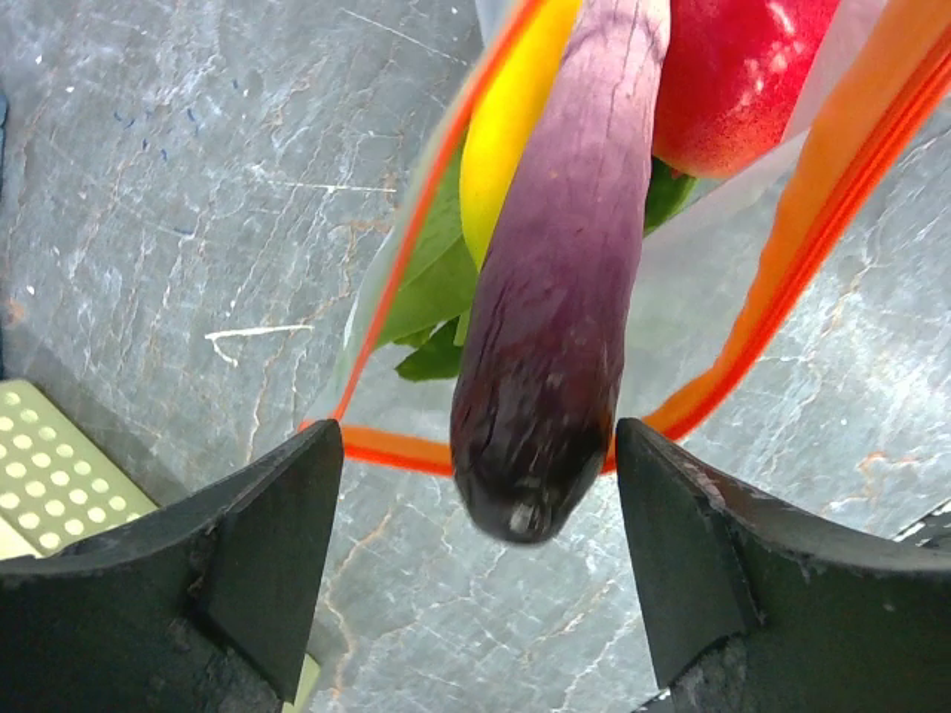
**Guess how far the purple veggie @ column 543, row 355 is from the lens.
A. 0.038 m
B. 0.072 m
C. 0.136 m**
C

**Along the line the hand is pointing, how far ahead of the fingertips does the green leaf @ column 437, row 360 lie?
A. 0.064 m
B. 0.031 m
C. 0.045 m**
A

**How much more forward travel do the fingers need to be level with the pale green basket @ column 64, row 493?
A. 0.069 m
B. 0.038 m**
A

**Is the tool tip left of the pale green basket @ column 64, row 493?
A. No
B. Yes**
A

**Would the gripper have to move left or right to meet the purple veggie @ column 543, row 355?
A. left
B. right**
B

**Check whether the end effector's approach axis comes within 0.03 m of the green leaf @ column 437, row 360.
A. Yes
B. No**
B

